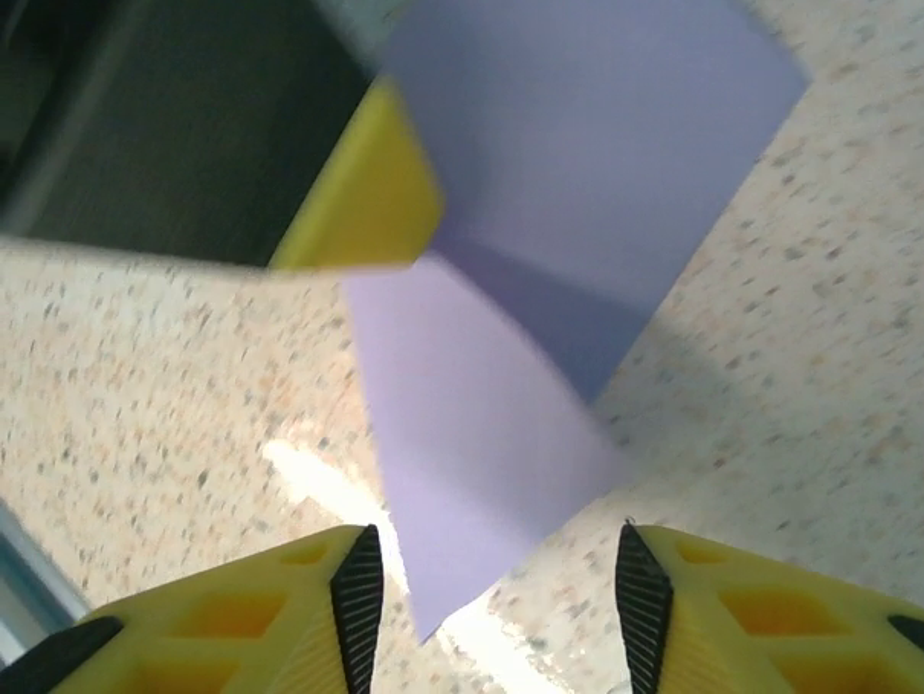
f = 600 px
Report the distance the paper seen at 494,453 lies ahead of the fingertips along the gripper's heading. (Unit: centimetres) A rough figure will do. 8 centimeters
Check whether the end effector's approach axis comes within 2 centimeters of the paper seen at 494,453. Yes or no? no
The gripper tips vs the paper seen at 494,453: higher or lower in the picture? lower
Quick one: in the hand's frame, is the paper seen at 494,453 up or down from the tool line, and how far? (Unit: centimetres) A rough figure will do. 4 centimeters down
